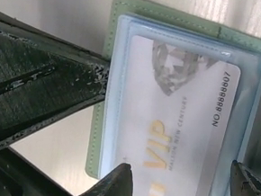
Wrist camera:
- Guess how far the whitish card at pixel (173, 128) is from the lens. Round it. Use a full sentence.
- The whitish card at pixel (173, 128) has a depth from the camera of 0.17 metres.
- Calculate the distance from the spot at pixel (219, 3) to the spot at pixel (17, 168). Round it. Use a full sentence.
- The direct distance between the spot at pixel (219, 3) and the spot at pixel (17, 168) works out to 0.22 metres.
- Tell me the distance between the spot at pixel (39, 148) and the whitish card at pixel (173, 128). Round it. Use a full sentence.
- A string stretched from the spot at pixel (39, 148) to the whitish card at pixel (173, 128) would measure 0.14 metres.
